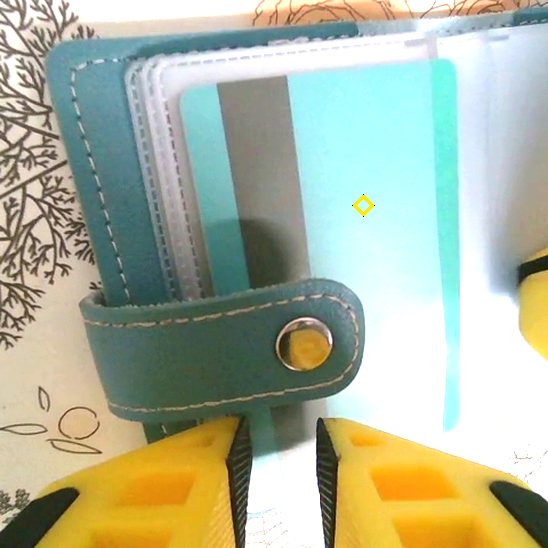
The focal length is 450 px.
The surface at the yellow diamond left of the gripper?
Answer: No.
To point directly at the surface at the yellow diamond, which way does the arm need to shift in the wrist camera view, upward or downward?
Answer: Up from the camera's view.
